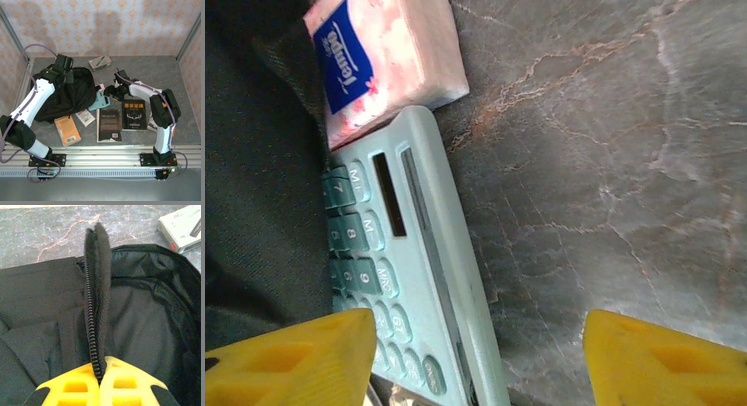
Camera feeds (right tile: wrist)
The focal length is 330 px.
Q1. How far do the fingertips need to slide left or right to match up with the calculator at pixel (x=400, y=279)? I need it in cm. Positive means right.
A1. -3.2

Q2. So is the tissue pack at pixel (x=382, y=63) left of the fingers, or right of them?
A2. left

Q3. Going 8 cm along the direction the fingers point: short of the calculator at pixel (x=400, y=279) still? True or false?
A3. false

Q4. With 3 cm more along my pointing direction, would I still be short of the tissue pack at pixel (x=382, y=63)? True or false?
A4. true

